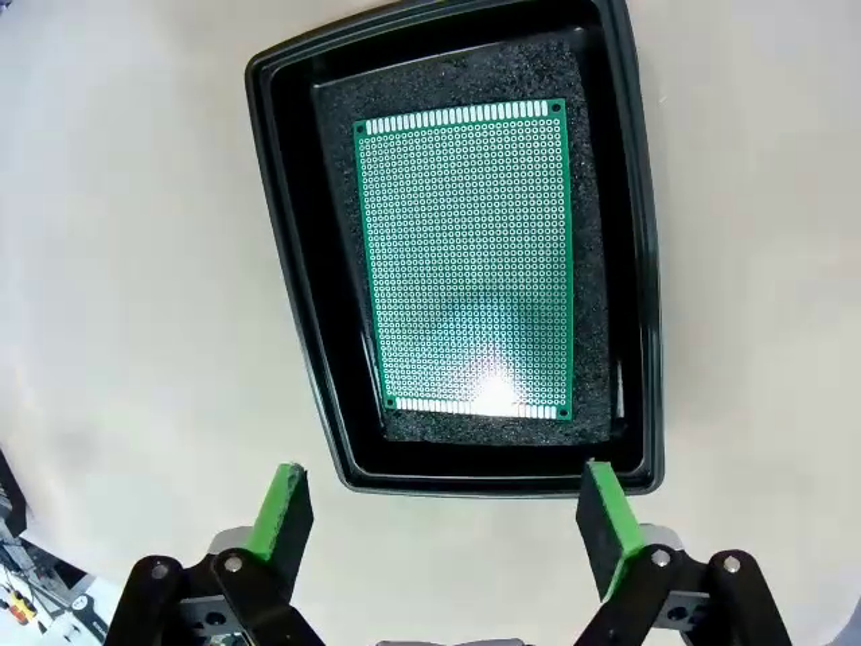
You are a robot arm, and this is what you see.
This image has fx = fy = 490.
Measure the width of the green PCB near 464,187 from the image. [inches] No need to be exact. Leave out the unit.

3

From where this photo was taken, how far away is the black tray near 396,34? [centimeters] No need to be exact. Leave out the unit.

15

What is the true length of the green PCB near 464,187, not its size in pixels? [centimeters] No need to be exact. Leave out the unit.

12

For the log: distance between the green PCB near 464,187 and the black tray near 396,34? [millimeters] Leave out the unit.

61

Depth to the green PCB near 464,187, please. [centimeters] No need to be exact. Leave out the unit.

17

